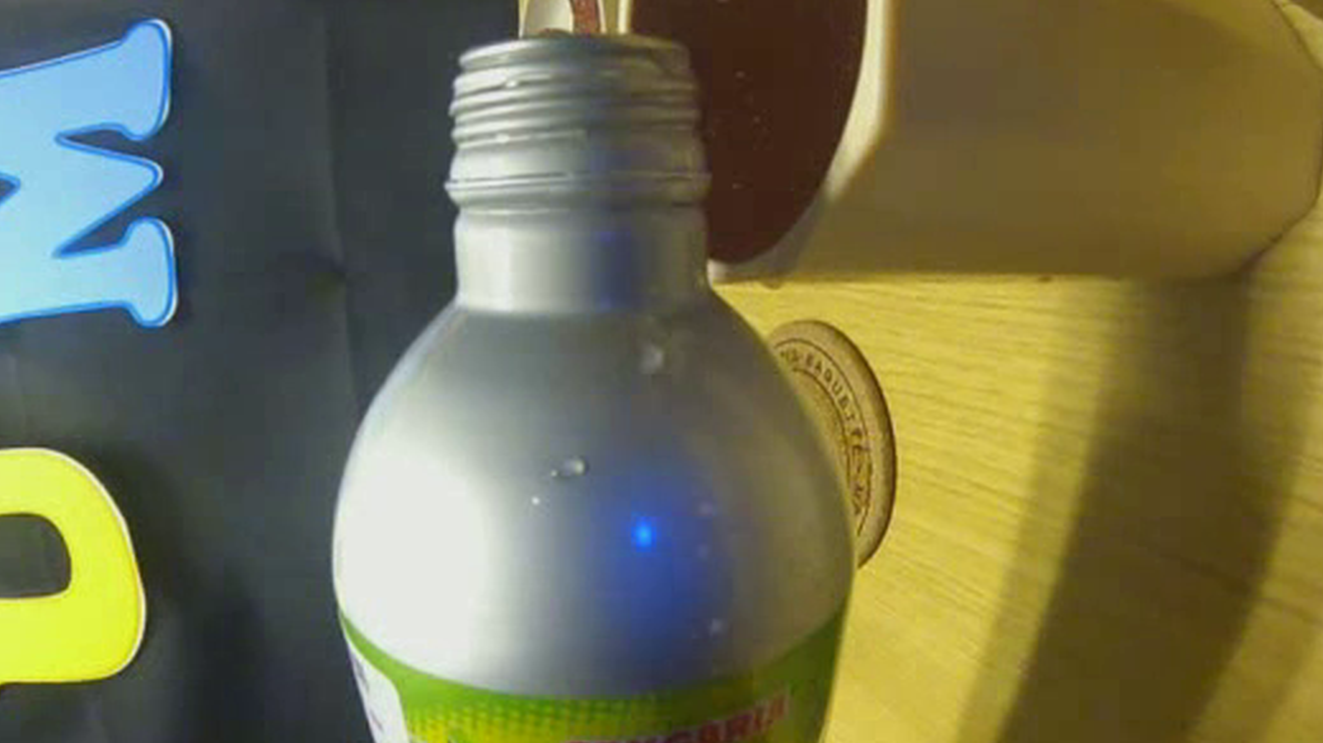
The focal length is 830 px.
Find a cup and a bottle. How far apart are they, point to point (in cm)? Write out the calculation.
Cup: at (1013, 95), depth: about 8.9 cm
Bottle: at (596, 522), depth: about 7.7 cm
Difference in the image plane: about 8.2 cm
Depth difference = 8.9 - 7.7 = 1.2 cm
Total distance = sqrt(difference in the image plane^2 + depth difference^2) = sqrt(8.2^2 + 1.2^2) = 8.3 cm
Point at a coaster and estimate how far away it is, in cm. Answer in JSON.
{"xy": [823, 362], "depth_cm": 30.0}
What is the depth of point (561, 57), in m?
0.074
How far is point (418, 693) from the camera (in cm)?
8.5
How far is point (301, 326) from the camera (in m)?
0.748
